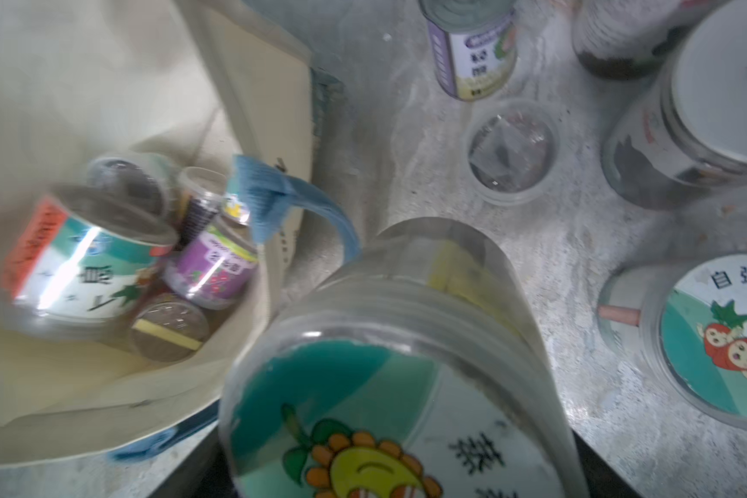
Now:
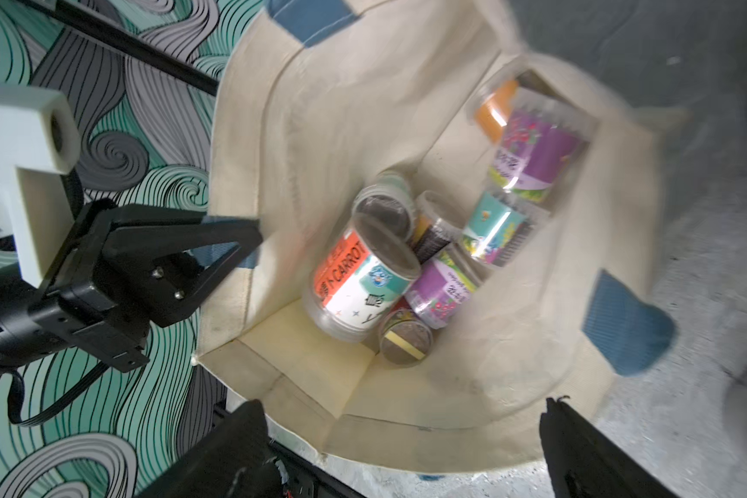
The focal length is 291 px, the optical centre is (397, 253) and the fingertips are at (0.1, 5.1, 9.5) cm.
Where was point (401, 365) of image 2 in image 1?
[170, 361]
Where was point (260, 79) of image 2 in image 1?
out of view
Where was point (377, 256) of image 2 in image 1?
[83, 217]
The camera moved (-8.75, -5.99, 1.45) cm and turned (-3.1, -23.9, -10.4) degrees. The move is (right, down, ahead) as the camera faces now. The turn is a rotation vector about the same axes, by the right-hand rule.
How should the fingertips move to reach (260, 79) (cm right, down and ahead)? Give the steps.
Same point in image 1: out of view, so can't triangulate
Depth by eye ~ 18.3 cm
Right of the camera ~ -8.7 cm
Down from the camera ~ -10.2 cm
Offset = (right, down, depth) - fingertips = (-8.7, -10.2, 18.3) - (0.1, 5.1, 9.5) = (-8.8, -15.3, 8.8) cm
Is that point where the fingertips would close? no
